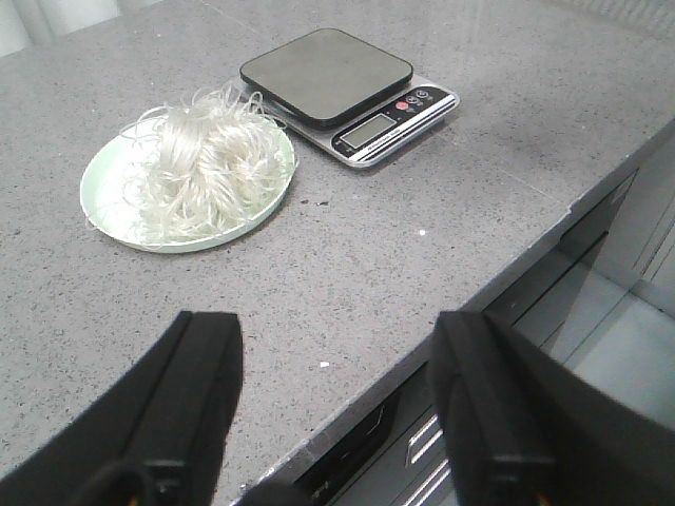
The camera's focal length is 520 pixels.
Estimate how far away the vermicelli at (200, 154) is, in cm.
40.4
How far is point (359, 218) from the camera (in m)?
0.429
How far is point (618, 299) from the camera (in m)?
1.411
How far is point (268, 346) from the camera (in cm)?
34.9
